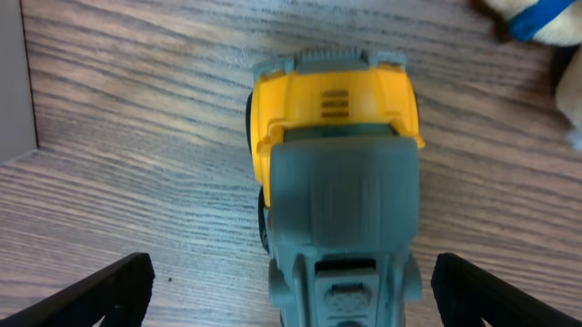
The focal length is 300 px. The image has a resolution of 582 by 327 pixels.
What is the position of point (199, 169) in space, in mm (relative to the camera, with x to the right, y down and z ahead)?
(-45, 4, 149)

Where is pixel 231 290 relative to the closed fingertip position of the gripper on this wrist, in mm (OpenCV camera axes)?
(-34, 42, 83)

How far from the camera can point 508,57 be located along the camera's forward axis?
0.123 metres

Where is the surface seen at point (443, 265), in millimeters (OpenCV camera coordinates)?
(47, 31, 89)

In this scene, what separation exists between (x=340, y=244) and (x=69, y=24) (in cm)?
14.4

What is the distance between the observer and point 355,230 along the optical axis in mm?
77

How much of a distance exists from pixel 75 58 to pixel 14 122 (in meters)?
0.040

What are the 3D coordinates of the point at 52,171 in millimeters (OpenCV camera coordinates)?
(-124, 5, 153)

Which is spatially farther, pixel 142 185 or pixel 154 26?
pixel 142 185

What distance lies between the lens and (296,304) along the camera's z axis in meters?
0.090

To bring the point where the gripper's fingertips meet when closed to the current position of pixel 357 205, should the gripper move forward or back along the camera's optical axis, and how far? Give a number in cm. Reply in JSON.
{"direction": "back", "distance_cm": 1.9}

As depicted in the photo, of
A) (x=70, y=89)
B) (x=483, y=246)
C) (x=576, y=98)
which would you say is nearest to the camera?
(x=576, y=98)

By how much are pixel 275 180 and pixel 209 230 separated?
0.099m

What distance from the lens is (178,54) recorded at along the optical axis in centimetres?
12.9

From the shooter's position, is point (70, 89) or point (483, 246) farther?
point (483, 246)

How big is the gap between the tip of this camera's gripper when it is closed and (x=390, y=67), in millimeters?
74

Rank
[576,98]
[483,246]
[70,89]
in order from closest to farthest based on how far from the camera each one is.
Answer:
1. [576,98]
2. [70,89]
3. [483,246]

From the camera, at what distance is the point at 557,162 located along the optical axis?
0.454ft

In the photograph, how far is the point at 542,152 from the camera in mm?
137

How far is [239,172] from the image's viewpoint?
0.487ft

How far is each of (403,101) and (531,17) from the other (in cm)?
6.0

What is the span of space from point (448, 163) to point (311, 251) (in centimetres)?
9.5

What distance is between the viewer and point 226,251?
16.7cm

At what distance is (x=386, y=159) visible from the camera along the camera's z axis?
0.241 ft

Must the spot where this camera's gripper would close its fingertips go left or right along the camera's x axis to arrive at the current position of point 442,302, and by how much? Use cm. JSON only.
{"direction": "right", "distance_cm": 4.7}

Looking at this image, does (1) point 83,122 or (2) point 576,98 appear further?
(1) point 83,122

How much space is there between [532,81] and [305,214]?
12.2cm
